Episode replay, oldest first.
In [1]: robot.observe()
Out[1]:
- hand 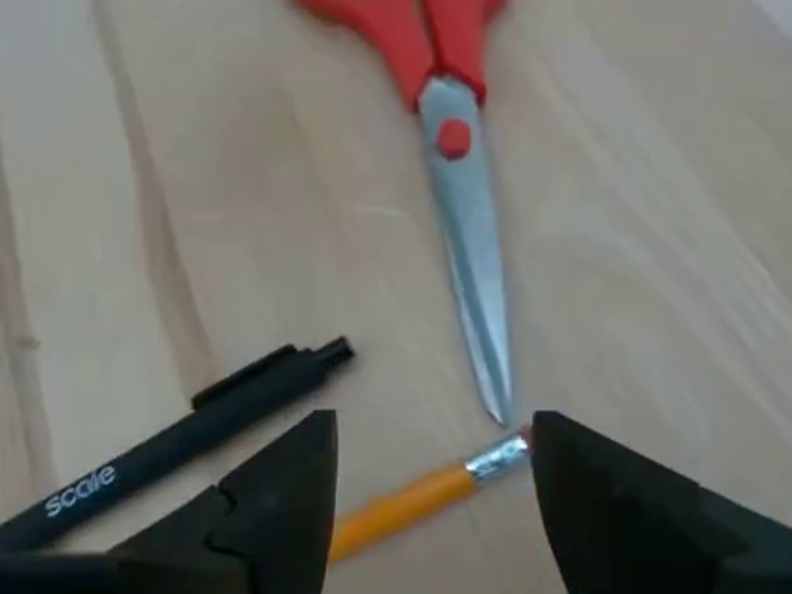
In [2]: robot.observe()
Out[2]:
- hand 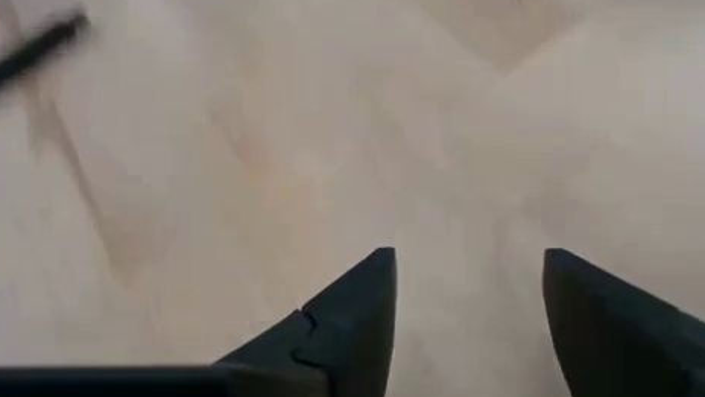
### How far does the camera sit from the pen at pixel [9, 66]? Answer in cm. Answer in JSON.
{"result_cm": 21}

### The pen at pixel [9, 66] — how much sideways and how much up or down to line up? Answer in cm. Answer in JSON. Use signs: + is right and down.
{"right_cm": -19, "down_cm": -3}

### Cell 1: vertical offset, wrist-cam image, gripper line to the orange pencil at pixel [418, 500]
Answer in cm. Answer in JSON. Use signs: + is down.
{"down_cm": 3}

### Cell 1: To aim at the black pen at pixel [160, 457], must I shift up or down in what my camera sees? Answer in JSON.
{"result": "down"}

